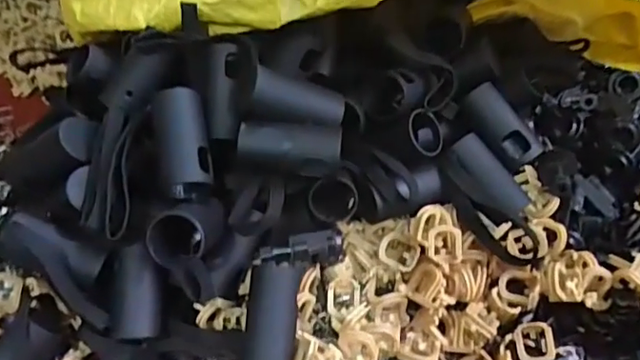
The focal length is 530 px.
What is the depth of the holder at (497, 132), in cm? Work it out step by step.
Edge pixels: (470, 91), (529, 162)
Physical size ~ 6.2 cm
Size in pixels = sqrt((529 - 470)**2 + (162 - 91)**2) = 92 px
Depth = focal length * physical size / size in pixels = 530 * 6.2 / 92 = 35.7 cm
